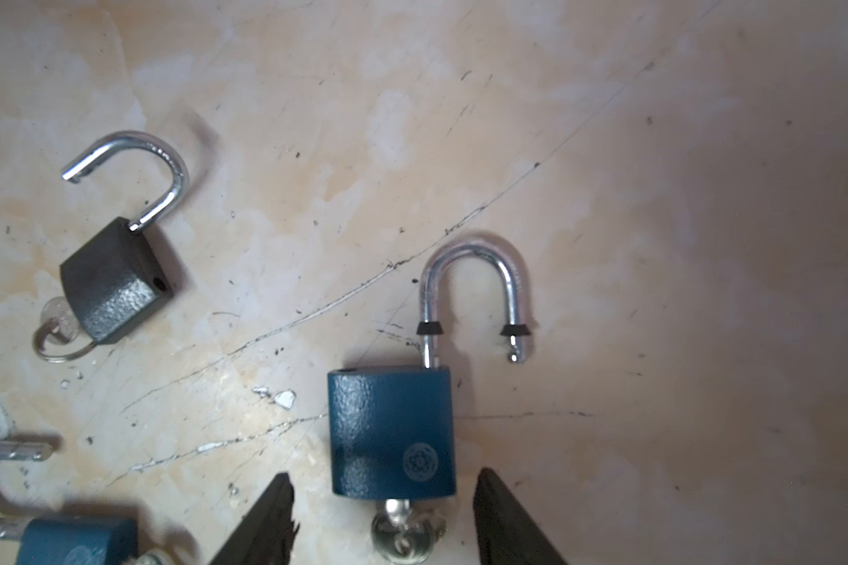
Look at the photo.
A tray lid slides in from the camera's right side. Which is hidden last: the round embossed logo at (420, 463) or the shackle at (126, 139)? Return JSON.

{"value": "the shackle"}

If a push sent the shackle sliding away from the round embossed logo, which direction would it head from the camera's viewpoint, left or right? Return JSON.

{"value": "left"}

